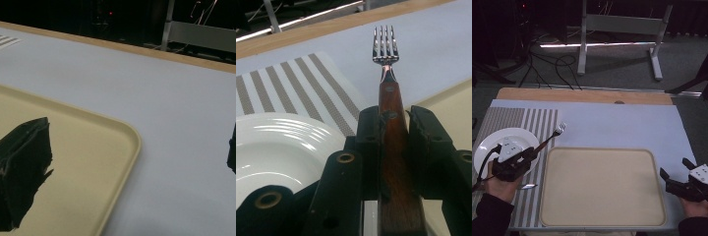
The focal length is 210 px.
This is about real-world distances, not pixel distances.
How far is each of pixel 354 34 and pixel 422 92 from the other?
0.595 feet

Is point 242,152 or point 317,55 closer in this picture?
point 242,152

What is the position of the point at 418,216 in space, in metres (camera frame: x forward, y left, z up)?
(0.070, -0.022, -0.033)

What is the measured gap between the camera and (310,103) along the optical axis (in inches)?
10.94

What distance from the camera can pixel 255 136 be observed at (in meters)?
0.214

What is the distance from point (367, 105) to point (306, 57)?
145 millimetres

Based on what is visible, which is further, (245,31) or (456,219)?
(245,31)

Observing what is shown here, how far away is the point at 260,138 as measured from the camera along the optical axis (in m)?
0.213

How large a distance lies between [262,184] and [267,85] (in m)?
0.151

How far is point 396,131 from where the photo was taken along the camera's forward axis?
0.109m

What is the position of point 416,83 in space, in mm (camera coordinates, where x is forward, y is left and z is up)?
(296, -89, 50)

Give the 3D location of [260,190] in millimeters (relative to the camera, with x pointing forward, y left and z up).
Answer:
(65, 27, -21)

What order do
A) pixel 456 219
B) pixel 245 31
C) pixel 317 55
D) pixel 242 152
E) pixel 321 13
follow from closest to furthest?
pixel 456 219
pixel 242 152
pixel 317 55
pixel 245 31
pixel 321 13

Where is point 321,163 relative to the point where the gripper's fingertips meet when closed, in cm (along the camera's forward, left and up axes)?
(8.1, 4.9, -3.4)

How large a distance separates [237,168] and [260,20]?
1.737 m

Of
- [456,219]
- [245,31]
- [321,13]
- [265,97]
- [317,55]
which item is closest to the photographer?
[456,219]

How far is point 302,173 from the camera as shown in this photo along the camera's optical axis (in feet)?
0.664

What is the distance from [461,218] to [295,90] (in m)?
0.269

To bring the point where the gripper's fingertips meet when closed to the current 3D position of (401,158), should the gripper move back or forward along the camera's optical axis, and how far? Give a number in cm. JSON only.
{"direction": "back", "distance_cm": 2.0}

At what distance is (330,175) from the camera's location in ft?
0.218

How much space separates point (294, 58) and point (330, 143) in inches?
7.98

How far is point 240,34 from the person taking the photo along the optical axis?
1.574m

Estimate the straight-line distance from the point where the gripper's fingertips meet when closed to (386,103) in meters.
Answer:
0.032

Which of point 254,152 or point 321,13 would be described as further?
point 321,13

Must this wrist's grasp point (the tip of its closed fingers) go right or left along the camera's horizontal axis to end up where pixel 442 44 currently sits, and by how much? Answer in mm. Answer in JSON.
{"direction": "right", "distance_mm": 134}

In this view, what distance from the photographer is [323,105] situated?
27.5 centimetres

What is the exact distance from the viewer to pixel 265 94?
11.64 inches
